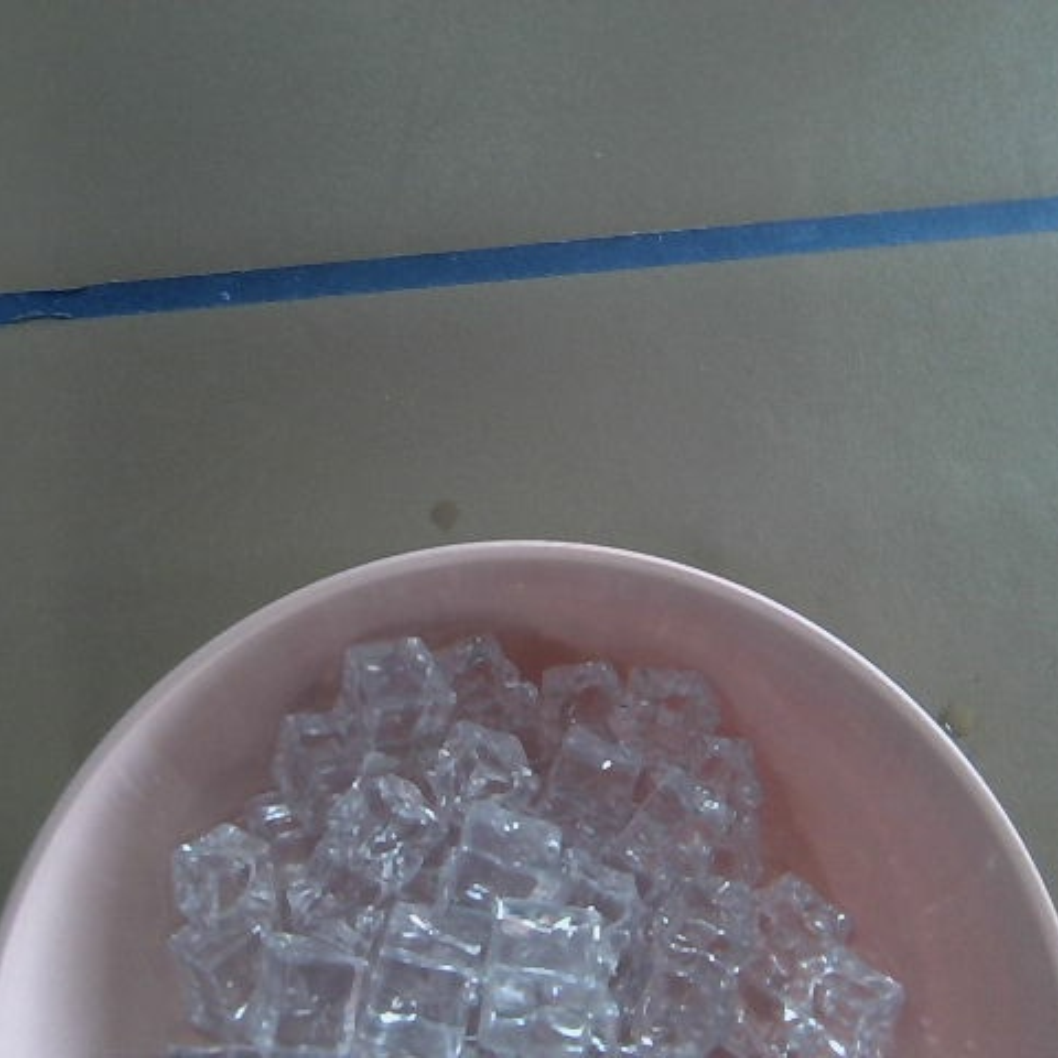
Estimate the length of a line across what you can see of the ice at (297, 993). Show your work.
Physical span ≈ 2.4 cm
Endpoints: (256, 987), (358, 1004)
Span in the image = √((358 - 256)² + (1004 - 987)²) = 103 px
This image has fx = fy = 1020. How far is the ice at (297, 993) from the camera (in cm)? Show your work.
Depth = focal length · physical span / span in the image = 1020 · 2.4 / 103 = 23.8 cm
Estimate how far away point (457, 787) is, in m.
0.24
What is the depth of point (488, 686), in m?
0.25
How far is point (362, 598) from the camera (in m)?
0.20
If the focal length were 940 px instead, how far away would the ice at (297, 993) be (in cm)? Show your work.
Depth = focal length · physical span / span in the image = 940 · 2.4 / 103 = 21.9 cm
